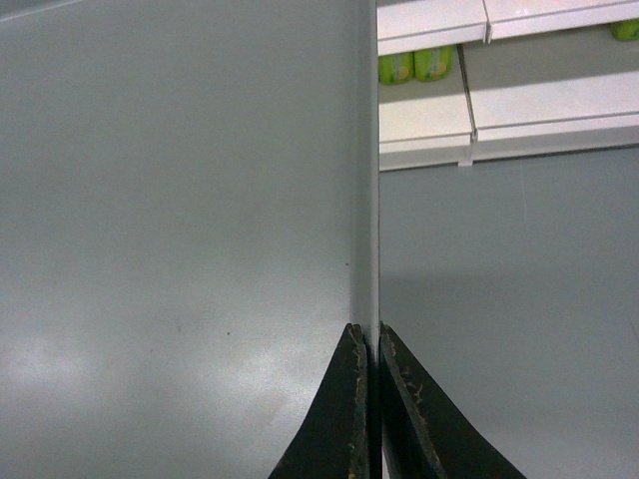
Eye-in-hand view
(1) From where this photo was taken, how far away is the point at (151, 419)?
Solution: Approx. 0.111m
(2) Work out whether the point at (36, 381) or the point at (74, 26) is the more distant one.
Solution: The point at (74, 26)
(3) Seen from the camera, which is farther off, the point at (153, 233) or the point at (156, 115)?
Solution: The point at (156, 115)
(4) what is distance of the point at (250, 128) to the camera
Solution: Approx. 0.141m
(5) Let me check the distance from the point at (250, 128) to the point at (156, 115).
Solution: Approx. 0.043m
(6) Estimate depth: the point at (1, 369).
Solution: Approx. 0.142m
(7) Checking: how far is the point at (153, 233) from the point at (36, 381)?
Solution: Approx. 0.061m
